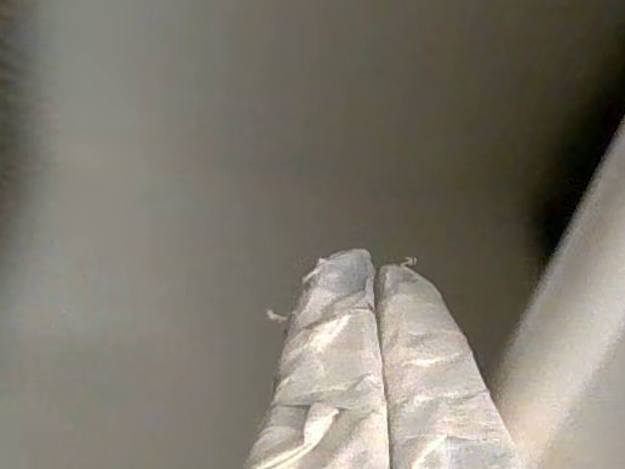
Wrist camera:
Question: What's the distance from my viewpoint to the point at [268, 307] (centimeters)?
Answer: roughly 59.7 centimeters

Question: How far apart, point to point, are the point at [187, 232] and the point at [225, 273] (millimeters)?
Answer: roughly 59 millimeters

